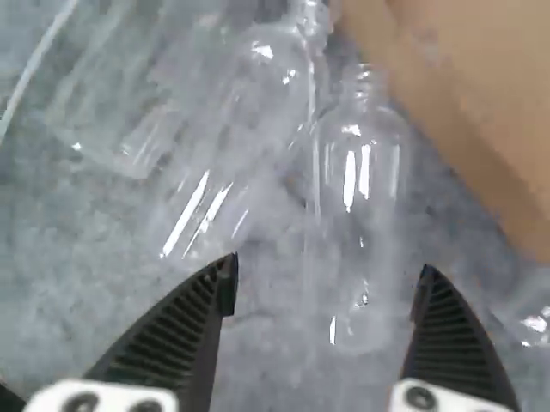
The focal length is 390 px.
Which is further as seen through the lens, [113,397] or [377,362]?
[377,362]

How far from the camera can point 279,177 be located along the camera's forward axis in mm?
178

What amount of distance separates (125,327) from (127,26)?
137 millimetres

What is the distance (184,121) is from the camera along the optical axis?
0.564 ft

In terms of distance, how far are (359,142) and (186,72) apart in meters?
0.082

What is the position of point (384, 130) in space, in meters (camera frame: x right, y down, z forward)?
(0.046, -0.034, 0.175)

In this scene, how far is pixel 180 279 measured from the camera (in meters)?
0.185

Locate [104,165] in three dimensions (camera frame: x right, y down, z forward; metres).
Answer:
(-0.079, -0.018, 0.173)

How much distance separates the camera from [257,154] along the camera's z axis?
176 millimetres

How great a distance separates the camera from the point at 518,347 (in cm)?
20.3

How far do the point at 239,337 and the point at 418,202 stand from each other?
109 millimetres

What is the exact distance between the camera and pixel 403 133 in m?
0.176

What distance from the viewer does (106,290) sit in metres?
0.184

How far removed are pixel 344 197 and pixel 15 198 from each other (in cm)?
14.9

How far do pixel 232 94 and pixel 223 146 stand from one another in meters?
0.023

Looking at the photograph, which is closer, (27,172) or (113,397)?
(113,397)

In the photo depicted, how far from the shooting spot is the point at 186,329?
99mm

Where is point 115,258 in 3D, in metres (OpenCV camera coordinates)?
(-0.078, 0.024, 0.181)

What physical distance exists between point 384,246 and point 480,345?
0.321 feet

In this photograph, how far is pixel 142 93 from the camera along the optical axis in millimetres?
168

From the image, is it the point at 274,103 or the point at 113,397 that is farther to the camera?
the point at 274,103
